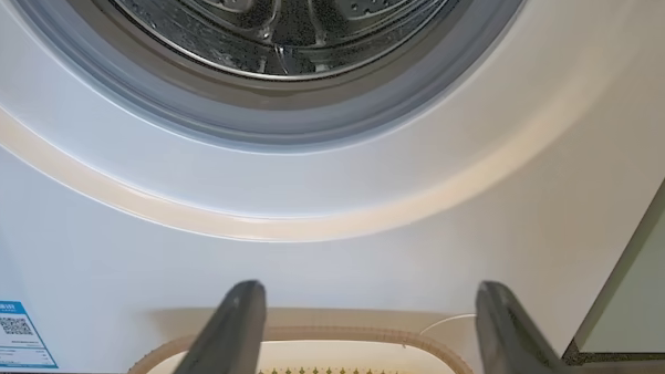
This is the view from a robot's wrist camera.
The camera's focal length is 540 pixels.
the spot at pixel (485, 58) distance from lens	36 centimetres.
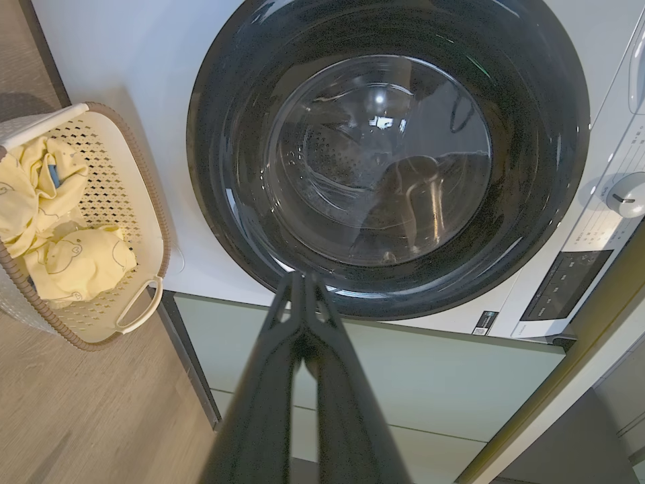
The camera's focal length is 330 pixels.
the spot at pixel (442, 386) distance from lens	75 centimetres.
